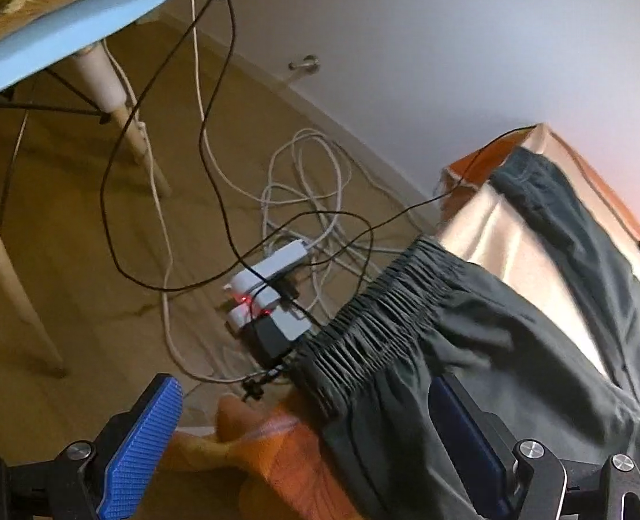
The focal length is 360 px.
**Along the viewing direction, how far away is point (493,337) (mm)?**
Somewhere near 161 millimetres.

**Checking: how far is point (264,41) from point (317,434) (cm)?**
Roughly 92.2 centimetres in a straight line.

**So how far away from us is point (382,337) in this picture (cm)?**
Looks like 14.6 centimetres.

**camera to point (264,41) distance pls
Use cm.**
Approximately 78.5 centimetres.

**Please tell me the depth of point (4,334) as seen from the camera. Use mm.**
Maybe 370 millimetres.

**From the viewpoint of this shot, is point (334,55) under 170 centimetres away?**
yes

